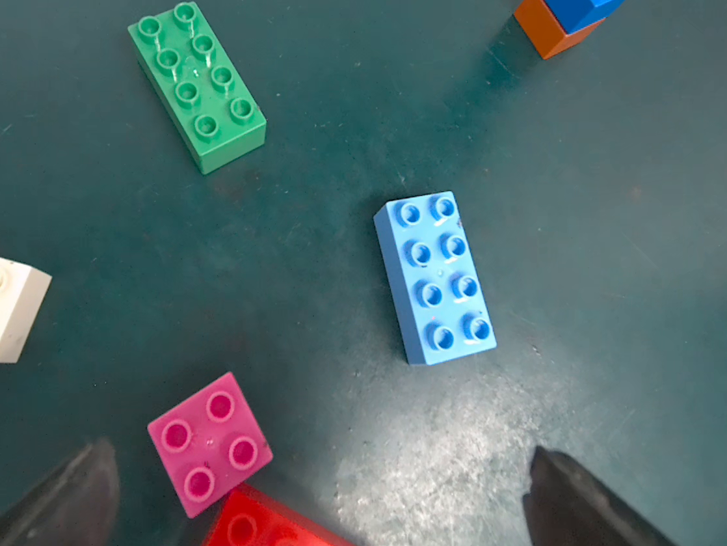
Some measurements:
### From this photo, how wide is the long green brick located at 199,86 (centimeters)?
3.1

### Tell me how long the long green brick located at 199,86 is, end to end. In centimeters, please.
6.7

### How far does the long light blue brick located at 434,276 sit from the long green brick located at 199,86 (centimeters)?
11.9

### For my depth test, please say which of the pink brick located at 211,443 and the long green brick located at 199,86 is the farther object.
long green brick

